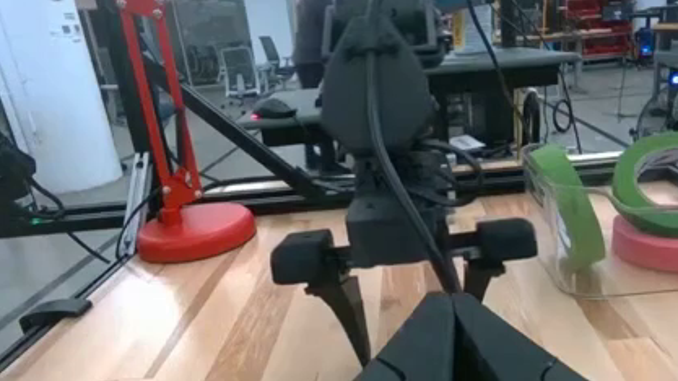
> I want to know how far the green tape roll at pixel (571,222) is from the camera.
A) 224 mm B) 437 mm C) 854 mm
B)
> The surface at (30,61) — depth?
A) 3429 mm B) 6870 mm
A)
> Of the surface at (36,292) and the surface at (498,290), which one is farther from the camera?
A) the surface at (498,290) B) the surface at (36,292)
B)
